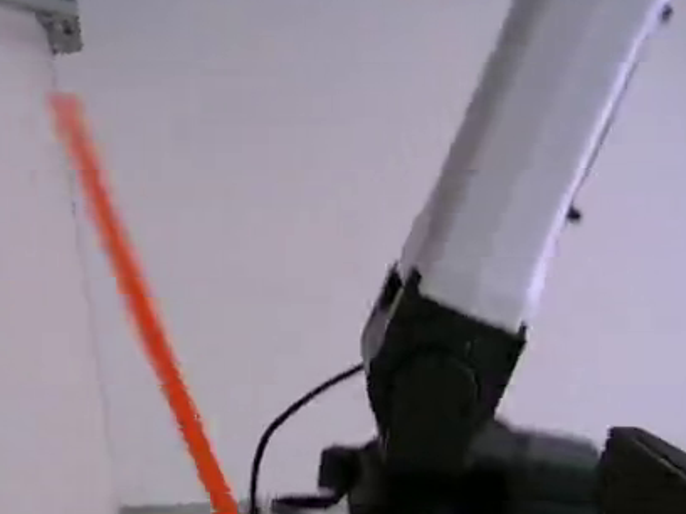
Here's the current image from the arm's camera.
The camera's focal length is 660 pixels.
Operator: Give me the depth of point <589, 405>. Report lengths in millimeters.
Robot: 892 millimeters
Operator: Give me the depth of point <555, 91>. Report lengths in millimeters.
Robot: 271 millimeters
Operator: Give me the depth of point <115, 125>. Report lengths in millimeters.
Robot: 773 millimeters
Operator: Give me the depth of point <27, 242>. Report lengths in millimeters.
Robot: 665 millimeters
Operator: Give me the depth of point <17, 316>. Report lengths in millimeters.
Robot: 635 millimeters
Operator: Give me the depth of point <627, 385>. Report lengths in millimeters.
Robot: 886 millimeters
